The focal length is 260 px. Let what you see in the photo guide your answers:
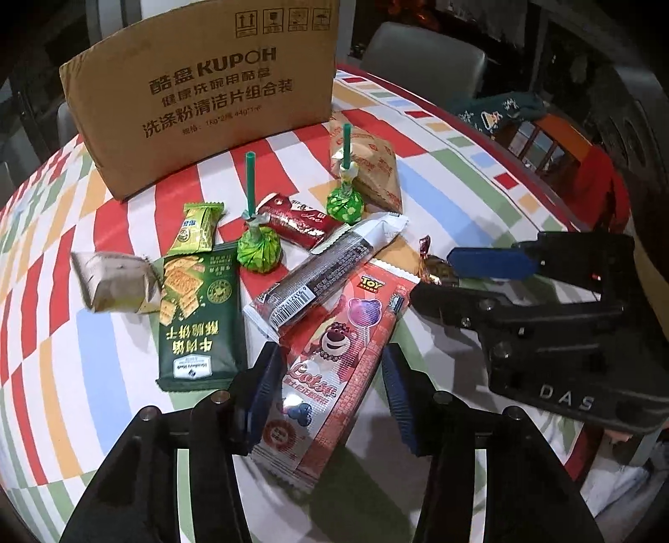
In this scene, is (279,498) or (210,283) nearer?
(279,498)

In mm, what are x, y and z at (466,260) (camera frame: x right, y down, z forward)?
(82, -15, 141)

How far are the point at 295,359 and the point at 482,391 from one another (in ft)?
0.344

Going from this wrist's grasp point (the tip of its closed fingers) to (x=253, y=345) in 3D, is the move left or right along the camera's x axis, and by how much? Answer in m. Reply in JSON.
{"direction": "left", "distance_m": 0.039}

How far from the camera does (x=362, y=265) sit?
142 mm

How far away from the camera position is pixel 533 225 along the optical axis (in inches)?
7.51

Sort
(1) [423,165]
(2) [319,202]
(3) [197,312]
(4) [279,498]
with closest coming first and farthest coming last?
(4) [279,498] < (3) [197,312] < (2) [319,202] < (1) [423,165]

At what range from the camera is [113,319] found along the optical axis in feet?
0.396

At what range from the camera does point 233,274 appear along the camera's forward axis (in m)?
0.134

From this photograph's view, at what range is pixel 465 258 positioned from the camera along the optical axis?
14.1 cm

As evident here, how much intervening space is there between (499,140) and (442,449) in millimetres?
642

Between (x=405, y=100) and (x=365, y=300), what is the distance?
33.6cm

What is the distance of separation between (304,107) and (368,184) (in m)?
0.134

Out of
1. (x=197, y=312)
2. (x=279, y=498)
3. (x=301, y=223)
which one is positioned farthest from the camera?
(x=301, y=223)

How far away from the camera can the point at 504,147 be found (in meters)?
0.457

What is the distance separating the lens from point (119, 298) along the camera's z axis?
101 mm

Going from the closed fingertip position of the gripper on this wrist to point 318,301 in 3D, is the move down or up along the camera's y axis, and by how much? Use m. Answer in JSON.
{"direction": "up", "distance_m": 0.026}

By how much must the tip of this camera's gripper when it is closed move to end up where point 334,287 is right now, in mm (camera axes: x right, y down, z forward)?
(2, -33, 1)

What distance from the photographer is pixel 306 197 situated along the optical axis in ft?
0.578

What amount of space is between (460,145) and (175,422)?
341mm

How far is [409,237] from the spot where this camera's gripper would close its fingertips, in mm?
92

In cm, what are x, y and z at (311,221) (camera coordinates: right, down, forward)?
(-1.1, -3.6, 14.3)

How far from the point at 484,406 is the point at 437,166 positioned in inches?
8.10

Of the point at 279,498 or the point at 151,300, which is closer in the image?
the point at 279,498

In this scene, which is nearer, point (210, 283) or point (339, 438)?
point (339, 438)

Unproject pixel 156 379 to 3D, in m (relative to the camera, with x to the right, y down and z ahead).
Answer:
(-0.095, 0.051, 0.109)

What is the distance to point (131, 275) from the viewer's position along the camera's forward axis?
109mm
